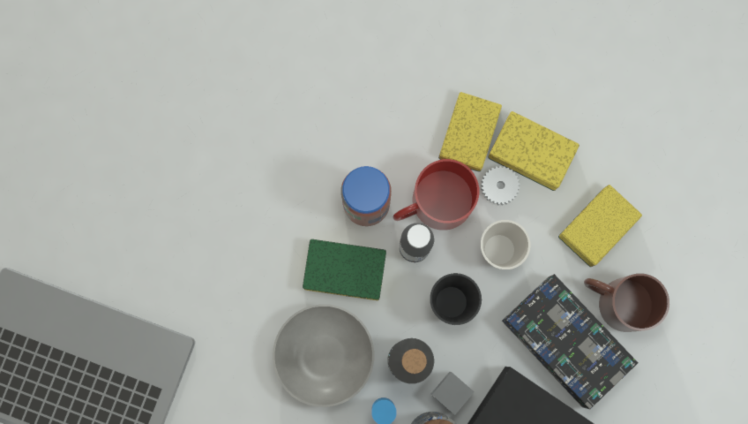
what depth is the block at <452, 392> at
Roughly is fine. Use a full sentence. The camera is separated from the block at <452, 392> by 1.5 m.
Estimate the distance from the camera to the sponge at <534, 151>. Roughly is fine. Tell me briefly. The depth at the sponge at <534, 151> is 1.6 m.
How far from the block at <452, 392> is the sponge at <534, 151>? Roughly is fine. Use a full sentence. The sponge at <534, 151> and the block at <452, 392> are 0.4 m apart.
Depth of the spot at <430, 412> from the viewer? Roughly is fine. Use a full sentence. The camera sees the spot at <430, 412> at a depth of 1.5 m.
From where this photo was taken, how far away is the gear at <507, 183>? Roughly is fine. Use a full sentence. The z-distance from the camera to the gear at <507, 183> is 1.6 m.
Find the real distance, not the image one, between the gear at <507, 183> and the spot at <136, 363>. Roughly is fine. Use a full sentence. The direct distance between the gear at <507, 183> and the spot at <136, 363> works out to 0.6 m.
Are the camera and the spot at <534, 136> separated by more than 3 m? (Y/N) N
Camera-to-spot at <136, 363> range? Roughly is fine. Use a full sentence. The estimated depth of the spot at <136, 363> from the camera is 1.6 m.
